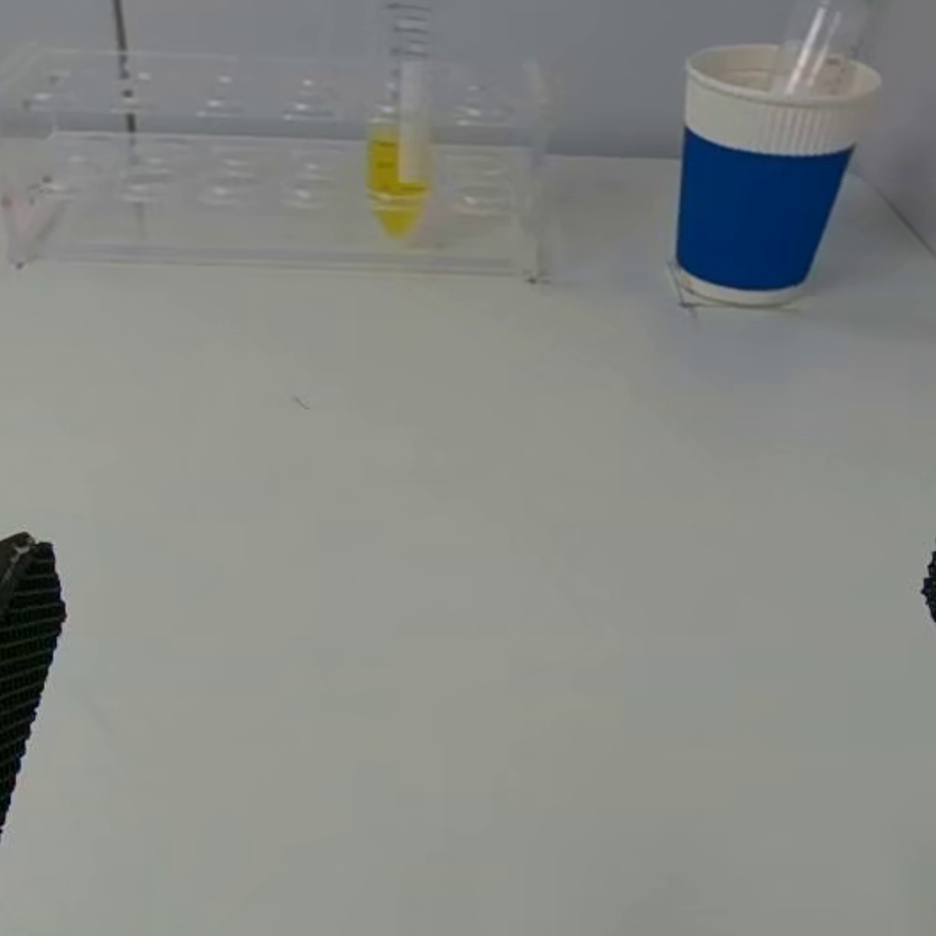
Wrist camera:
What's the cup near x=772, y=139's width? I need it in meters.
0.063 m

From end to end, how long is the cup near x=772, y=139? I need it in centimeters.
11.0 cm

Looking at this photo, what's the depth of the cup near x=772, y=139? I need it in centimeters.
44.9 cm

